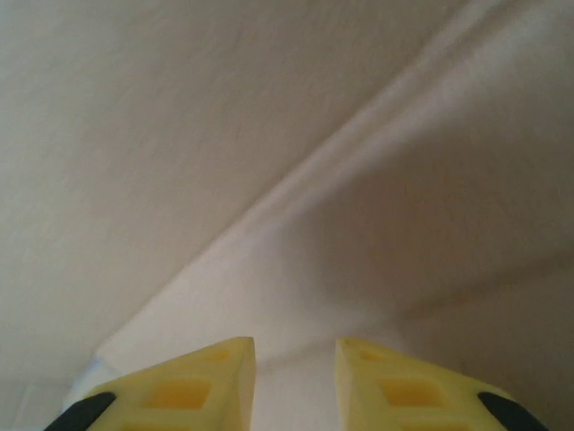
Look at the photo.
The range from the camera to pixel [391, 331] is 123 millimetres.
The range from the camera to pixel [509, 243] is 101 millimetres.
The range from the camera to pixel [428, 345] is 114 millimetres.
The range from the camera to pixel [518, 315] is 97 millimetres.
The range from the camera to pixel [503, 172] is 105 millimetres.
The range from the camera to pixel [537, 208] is 97 millimetres.
